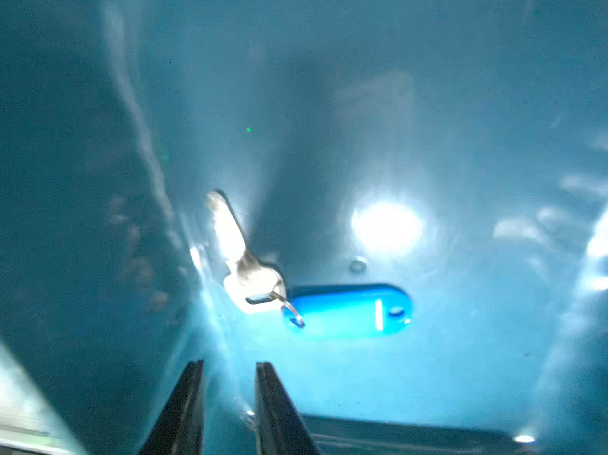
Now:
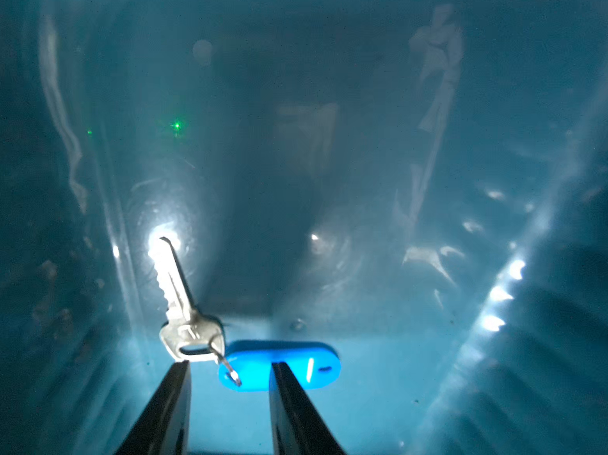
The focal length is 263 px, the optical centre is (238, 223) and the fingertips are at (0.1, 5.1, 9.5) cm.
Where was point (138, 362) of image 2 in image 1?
[211, 314]
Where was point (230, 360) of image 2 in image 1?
[293, 304]
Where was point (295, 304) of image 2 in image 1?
[355, 245]
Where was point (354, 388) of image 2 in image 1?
[437, 337]
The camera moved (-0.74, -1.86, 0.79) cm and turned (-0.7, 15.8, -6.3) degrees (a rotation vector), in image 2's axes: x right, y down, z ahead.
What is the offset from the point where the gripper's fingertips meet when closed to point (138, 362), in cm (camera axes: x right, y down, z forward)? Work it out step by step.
Match in image 1: (211, 314)
Lens distortion: small
Corrected for the turn = (211, 314) rotated by (0.7, -15.8, 6.3) degrees = (123, 309)
Disparity in y = 309 - 362 = -53 px
Pixels from centre = 309 - 223 = 86 px
Depth = (focal length × move down - pixels from centre × move ahead) / disparity = (263 × (-1.86) - 86 × 0.79) / (-53) = (-489.18 - 67.94) / (-53) = -557.12 / (-53) = 10.5 cm
Right of the camera ≈ -4.0 cm
Down from the camera ≈ 5.2 cm
Offset = (right, down, depth) - fingertips = (-4.0, 5.2, 10.5) - (0.1, 5.1, 9.5) = (-4.1, 0.1, 1.0) cm
Between the fingers? maybe
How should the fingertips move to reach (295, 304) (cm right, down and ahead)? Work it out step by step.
Match in image 1: (355, 245)
Lens distortion: small
Corrected for the turn = (355, 245) rotated by (0.7, -15.8, 6.3) degrees = (273, 248)
Disparity in y = 248 - 304 = -56 px
Pixels from centre = 248 - 223 = 25 px
Depth = (focal length × move down - pixels from centre × move ahead) / disparity = (263 × (-1.86) - 25 × 0.79) / (-56) = (-489.18 - 19.75) / (-56) = -508.93 / (-56) = 9.1 cm
Right of the camera ≈ 2.0 cm
Down from the camera ≈ 2.6 cm
Offset = (right, down, depth) - fingertips = (2.0, 2.6, 9.1) - (0.1, 5.1, 9.5) = (1.9, -2.5, -0.4) cm
Between the fingers? no
